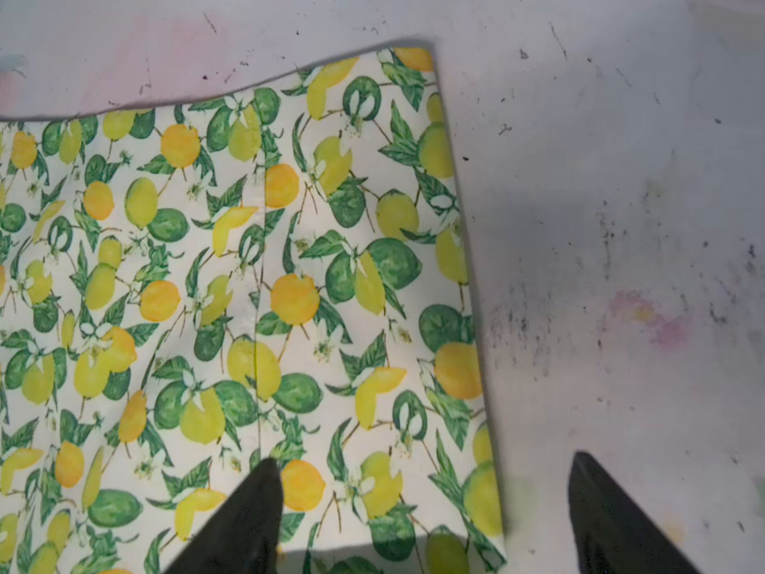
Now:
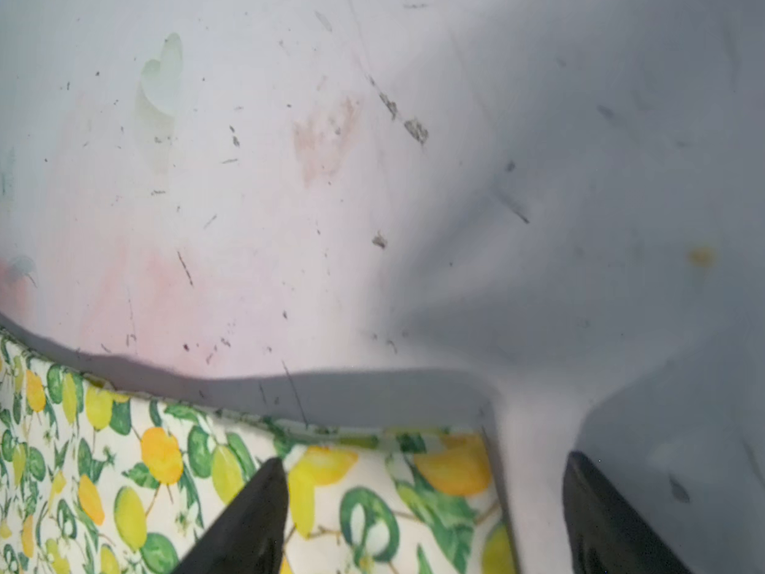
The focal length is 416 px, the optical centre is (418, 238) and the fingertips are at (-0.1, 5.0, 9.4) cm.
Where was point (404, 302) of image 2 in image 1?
[385, 5]
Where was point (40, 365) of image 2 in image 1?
[36, 125]
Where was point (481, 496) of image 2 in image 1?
[428, 74]
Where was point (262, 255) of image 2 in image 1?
[281, 0]
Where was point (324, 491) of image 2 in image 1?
[333, 89]
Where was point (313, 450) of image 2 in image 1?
[328, 65]
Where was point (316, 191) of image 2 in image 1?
out of view
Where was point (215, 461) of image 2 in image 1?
[234, 132]
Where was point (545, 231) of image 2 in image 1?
out of view
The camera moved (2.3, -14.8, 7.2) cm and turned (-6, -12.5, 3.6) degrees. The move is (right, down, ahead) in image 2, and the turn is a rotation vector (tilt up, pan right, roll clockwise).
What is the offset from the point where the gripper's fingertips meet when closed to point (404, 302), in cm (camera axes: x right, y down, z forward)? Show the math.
Same point in image 1: (385, 5)
Lens distortion: small
With the camera's turn undone = (385, 5) rotated by (6, 12.5, -3.6) degrees = (460, -57)
Shift in y = -57 - 302 = -359 px
Pixels from centre = -57 - 238 = -295 px
Depth = (focal length · move down - pixels from centre · move ahead) / shift = (416 · (-14.8) - (-295) · 7.2) / (-359) = (-6156.8 - (-2124)) / (-359) = -4032.8 / (-359) = 11.2 cm
Right of the camera = (x - centre x) · depth / focal length = (404 - 418) · 11.2 / 416 = -0.4 cm
Down from the camera = (y - centre y) · depth / focal length = (302 - 238) · 11.2 / 416 = 1.7 cm
Offset = (right, down, depth) - fingertips = (-0.4, 1.7, 11.2) - (-0.1, 5.0, 9.4) = (-0.3, -3.3, 1.8) cm
Is that point where the fingertips would close? no
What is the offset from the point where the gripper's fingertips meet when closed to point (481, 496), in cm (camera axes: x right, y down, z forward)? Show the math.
Same point in image 1: (428, 74)
Lens distortion: small
With the camera's turn undone = (428, 74) rotated by (6, 12.5, -3.6) degrees = (511, 12)
Shift in y = 12 - 496 = -484 px
Pixels from centre = 12 - 238 = -226 px
Depth = (focal length · move down - pixels from centre · move ahead) / shift = (416 · (-14.8) - (-226) · 7.2) / (-484) = (-6156.8 - (-1627.2)) / (-484) = -4529.6 / (-484) = 9.4 cm
Right of the camera ≈ 1.4 cm
Down from the camera ≈ 5.4 cm
Offset = (right, down, depth) - fingertips = (1.4, 5.4, 9.4) - (-0.1, 5.0, 9.4) = (1.5, 0.4, 0.0) cm
Is that point where the fingertips would close? yes
